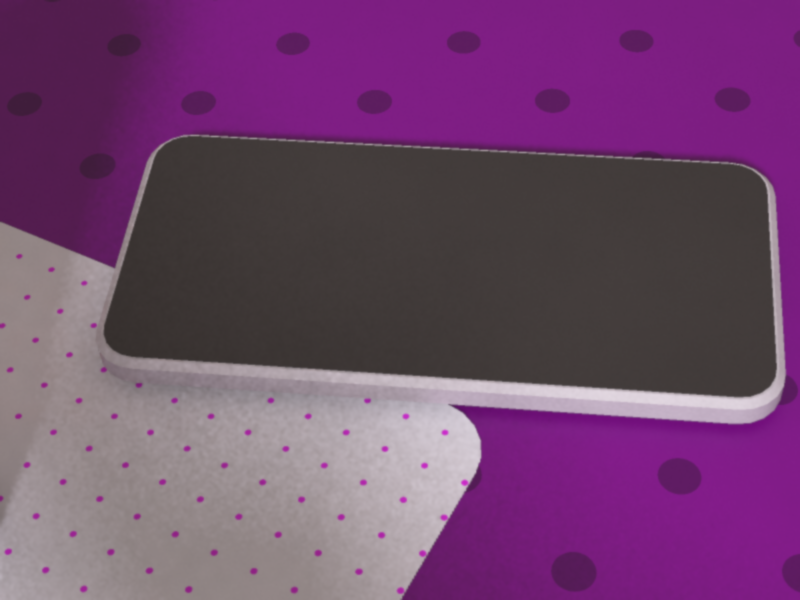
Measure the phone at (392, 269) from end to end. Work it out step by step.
True span ≈ 14.7 cm
Edges: (120, 251), (780, 296)
Span in the image = √((780 - 120)² + (296 - 251)²) = 662 px
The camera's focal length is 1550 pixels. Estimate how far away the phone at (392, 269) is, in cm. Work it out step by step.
Depth = focal length × true span / span in the image = 1550 × 14.7 / 662 = 34.4 cm
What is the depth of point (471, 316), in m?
0.336
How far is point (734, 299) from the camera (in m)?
0.337
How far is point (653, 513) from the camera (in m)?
0.313
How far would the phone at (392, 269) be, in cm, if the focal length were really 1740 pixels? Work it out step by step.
Depth = focal length × true span / span in the image = 1740 × 14.7 / 662 = 38.6 cm
